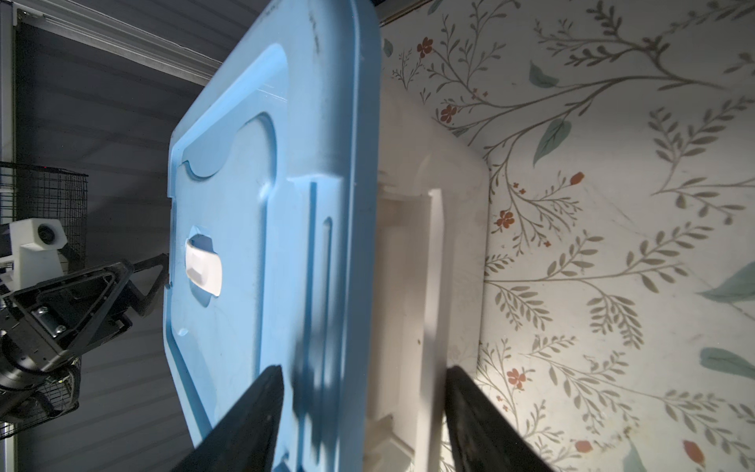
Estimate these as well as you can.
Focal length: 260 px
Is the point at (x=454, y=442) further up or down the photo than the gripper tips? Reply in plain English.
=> In the photo, the point at (x=454, y=442) appears further down.
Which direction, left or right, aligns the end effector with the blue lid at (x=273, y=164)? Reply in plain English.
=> Relative to the end effector, the blue lid at (x=273, y=164) falls on the left.
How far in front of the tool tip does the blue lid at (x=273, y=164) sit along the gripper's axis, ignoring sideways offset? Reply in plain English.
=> In the gripper's forward direction, the gap from the tips to the blue lid at (x=273, y=164) measures 5.0 centimetres.
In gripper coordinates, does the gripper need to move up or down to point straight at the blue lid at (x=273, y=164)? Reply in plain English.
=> For pointing at the blue lid at (x=273, y=164), the required vertical shift in the gripper's frame is up.
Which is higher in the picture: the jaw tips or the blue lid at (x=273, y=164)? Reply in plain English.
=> The blue lid at (x=273, y=164) is higher in the picture.
